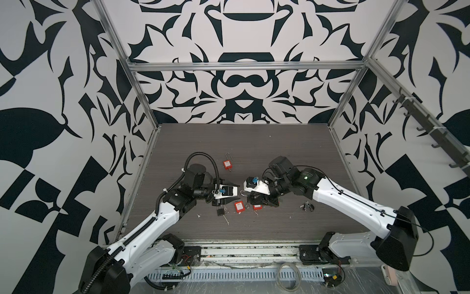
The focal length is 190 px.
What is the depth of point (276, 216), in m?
0.862
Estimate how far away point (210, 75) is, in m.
1.027
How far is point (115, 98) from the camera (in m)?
0.901
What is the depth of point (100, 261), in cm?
43.9
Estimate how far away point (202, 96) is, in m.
1.120
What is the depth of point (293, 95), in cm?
113.8
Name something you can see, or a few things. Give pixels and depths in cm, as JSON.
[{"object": "green lit circuit board", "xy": [332, 276], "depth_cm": 71.7}, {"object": "white perforated cable duct", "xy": [290, 274], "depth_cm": 72.0}, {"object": "bunch of keys", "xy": [306, 204], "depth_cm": 88.5}, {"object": "coiled clear cable", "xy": [277, 274], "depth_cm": 70.6}, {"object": "pink white device", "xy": [390, 273], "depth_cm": 68.8}]
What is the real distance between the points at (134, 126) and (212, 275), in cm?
84.2
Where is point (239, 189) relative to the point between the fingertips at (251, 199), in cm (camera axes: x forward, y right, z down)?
-10.3, -5.0, -6.4
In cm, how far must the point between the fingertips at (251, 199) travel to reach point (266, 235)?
21.1
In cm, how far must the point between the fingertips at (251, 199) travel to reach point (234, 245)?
22.7
